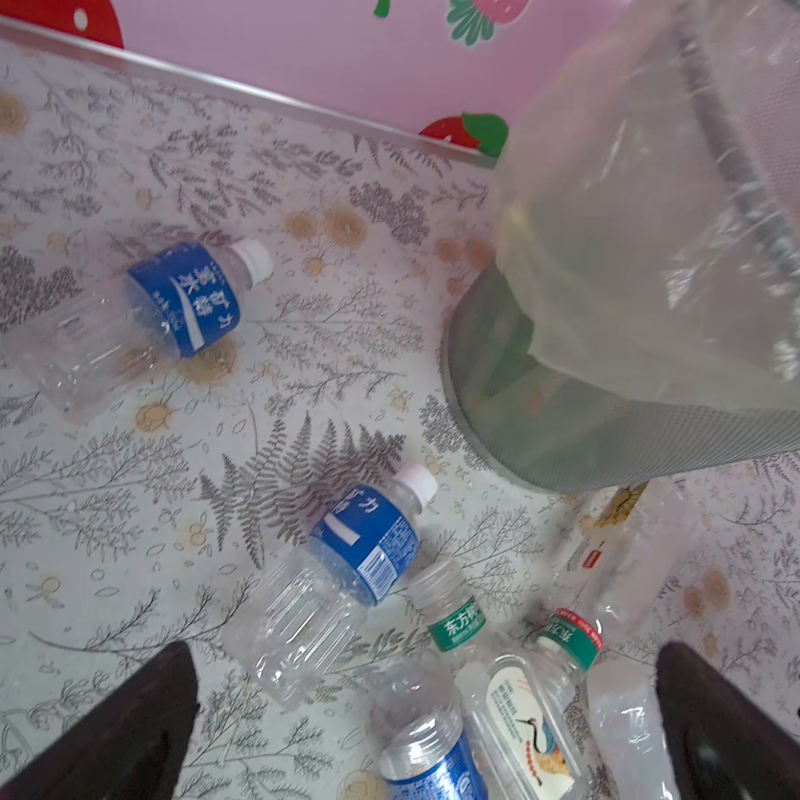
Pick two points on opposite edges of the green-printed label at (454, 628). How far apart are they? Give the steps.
Real size ≈ 3.7 cm
Edge pixels: (435, 642), (481, 611)
Size in pixels = √((481 - 435)² + (642 - 611)²) = 55 px
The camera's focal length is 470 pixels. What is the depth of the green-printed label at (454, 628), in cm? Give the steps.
Distance = focal length · real size / size in pixels = 470 · 3.7 / 55 = 31.6 cm
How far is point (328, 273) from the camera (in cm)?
41.8
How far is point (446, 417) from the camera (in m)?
0.424
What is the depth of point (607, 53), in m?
0.224
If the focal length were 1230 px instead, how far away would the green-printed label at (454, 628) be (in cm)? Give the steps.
Distance = focal length · real size / size in pixels = 1230 · 3.7 / 55 = 82.7 cm
